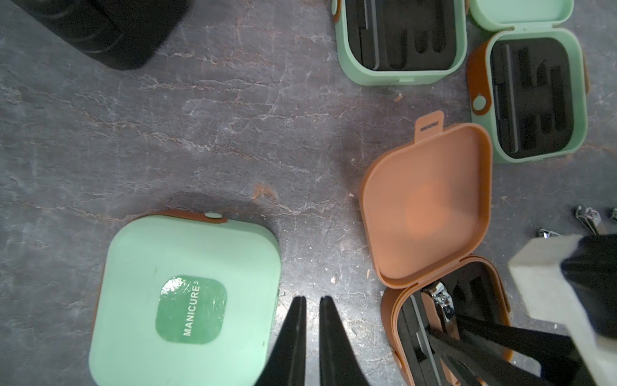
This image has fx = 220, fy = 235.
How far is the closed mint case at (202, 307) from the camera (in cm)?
13.2
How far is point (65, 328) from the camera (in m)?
0.150
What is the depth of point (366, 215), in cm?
15.4
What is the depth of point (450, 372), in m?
0.189
